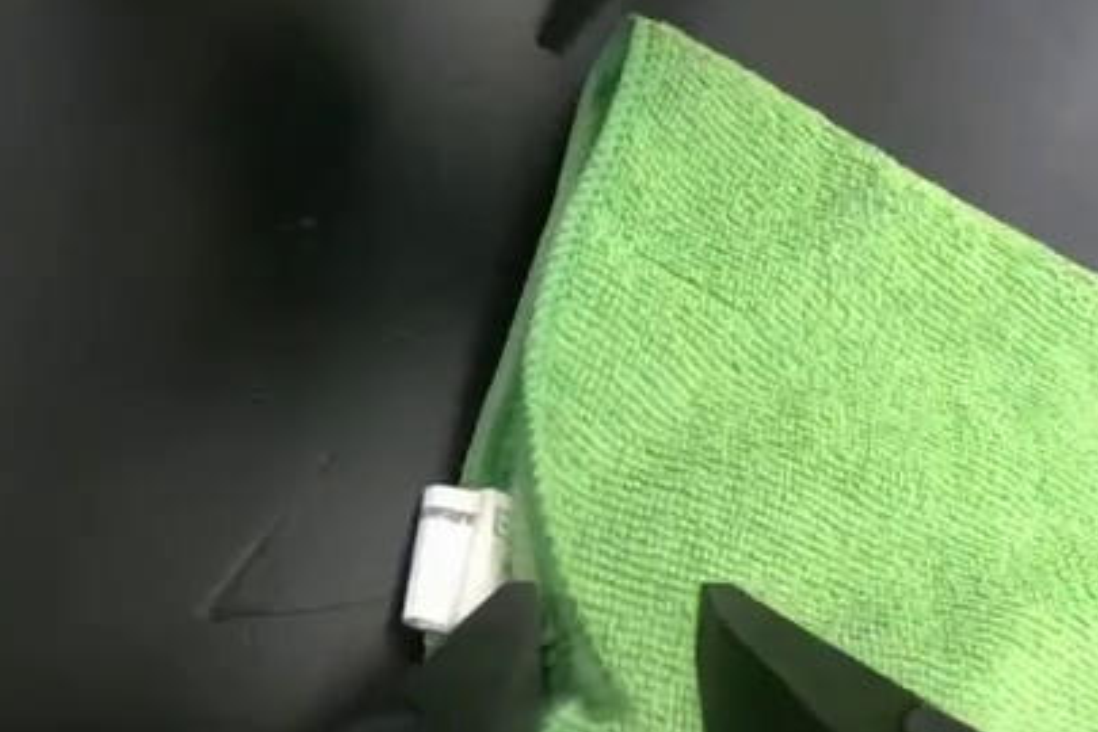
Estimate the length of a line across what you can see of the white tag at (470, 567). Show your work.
Actual size ≈ 1.4 cm
Edge pixels: (411, 560), (507, 572)
Apparent size = √((507 - 411)² + (572 - 560)²) = 97 px
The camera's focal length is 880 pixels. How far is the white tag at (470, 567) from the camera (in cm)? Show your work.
Distance = focal length · actual size / apparent size = 880 · 1.4 / 97 = 12.7 cm
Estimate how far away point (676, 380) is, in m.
0.148
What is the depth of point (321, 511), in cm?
12.7
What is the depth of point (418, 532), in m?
0.128
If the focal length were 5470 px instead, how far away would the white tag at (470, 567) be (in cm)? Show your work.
Distance = focal length · actual size / apparent size = 5470 · 1.4 / 97 = 78.9 cm
